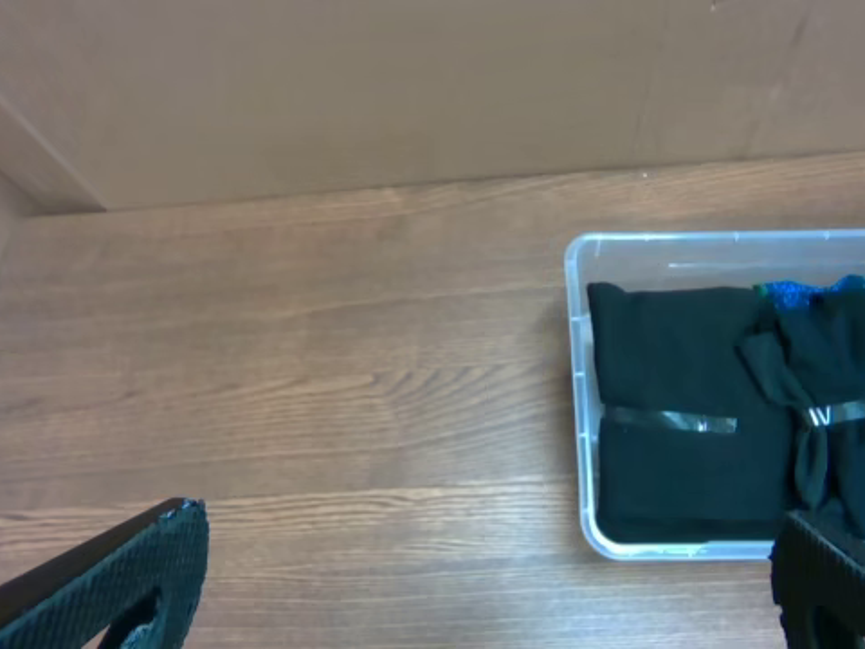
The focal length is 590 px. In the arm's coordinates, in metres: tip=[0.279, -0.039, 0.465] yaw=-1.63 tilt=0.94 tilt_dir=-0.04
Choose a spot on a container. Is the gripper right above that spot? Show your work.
Container: pixel (579, 406)
Spot straight below the gripper: (494, 613)
Error right in the image ~ 0.067 m
Error up in the image ~ 0.146 m
Image right, in the arm's axes = (cos(yaw), sin(yaw)) = (cos(-1.63), sin(-1.63)) = (-0.059, -0.998)
Image up, in the arm's axes = (-sin(yaw), cos(yaw)) = (0.998, -0.059)
Move = error right * image right + error up * image up = 0.067 * (-0.059, -0.998) + 0.146 * (0.998, -0.059) = (0.142, -0.075) m
Target = tip + move = (0.279, -0.039) + (0.142, -0.075) = (0.421, -0.114) m
Length of the move = sqrt(0.142**2 + (-0.075)**2) = 0.161 m
Lined up (within 0.02 m)? 0.161 >= 0.02, so no
